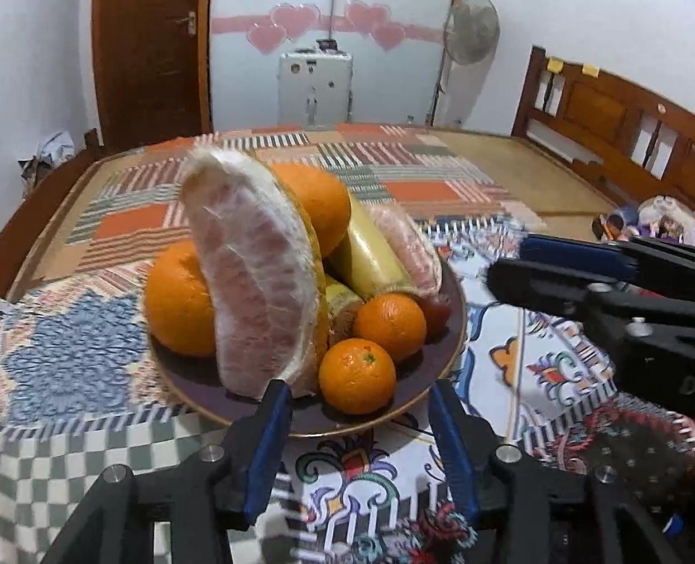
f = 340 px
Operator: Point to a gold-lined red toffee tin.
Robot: not in view
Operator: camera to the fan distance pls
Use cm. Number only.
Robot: 129.1
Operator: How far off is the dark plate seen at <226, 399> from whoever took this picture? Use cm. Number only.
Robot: 14.5
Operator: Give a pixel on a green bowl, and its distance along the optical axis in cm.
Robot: no green bowl in this image
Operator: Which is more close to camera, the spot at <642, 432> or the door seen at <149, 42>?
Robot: spot at <642, 432>
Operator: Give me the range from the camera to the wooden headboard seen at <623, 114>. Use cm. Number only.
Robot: 86.3
